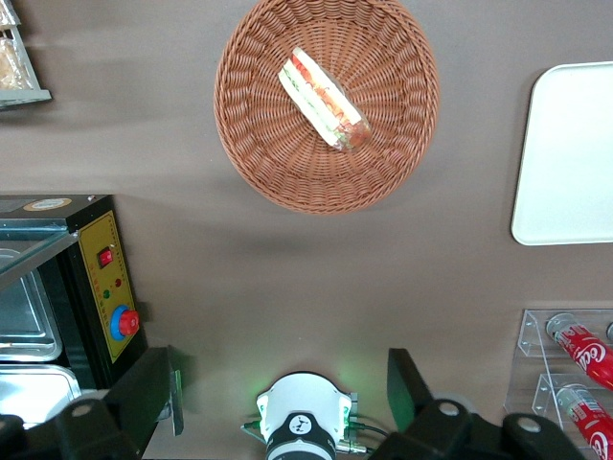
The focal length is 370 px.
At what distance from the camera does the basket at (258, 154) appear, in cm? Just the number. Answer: 54.4
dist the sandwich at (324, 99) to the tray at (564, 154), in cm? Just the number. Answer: 37.8
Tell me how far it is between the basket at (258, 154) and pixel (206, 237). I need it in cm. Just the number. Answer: 17.6
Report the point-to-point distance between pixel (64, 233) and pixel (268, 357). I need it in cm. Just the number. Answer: 41.3
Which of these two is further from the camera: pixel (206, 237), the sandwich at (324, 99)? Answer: pixel (206, 237)
